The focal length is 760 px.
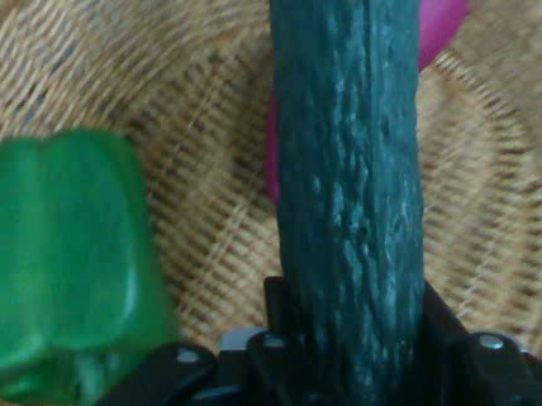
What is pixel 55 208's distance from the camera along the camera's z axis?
0.741 feet

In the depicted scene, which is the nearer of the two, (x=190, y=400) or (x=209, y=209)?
(x=190, y=400)

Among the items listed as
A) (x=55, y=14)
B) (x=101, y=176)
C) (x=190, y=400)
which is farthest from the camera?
(x=55, y=14)

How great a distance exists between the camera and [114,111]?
0.954 ft

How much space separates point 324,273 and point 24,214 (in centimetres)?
11.6

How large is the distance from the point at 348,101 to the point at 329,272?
32mm

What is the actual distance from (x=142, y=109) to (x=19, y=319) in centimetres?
10.6

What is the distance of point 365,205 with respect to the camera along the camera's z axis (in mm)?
141

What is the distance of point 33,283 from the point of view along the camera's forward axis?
0.718ft

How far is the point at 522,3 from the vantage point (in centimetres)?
28.8

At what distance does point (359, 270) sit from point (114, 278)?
0.321 ft

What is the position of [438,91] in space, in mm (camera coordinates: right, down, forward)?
(64, -43, 297)

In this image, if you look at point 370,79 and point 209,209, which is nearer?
point 370,79

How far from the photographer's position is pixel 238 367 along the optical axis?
0.138 metres

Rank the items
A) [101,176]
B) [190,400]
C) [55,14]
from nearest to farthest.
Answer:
[190,400]
[101,176]
[55,14]

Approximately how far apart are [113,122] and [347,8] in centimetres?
17.1

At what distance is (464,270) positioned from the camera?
0.910 ft

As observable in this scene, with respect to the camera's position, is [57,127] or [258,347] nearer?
[258,347]

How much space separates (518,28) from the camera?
291mm

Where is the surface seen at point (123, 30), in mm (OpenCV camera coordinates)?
(-56, -66, 286)

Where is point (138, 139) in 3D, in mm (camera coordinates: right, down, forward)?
(-51, -24, 291)

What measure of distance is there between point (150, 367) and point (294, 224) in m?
0.039

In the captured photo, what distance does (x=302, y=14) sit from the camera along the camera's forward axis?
14.0 cm
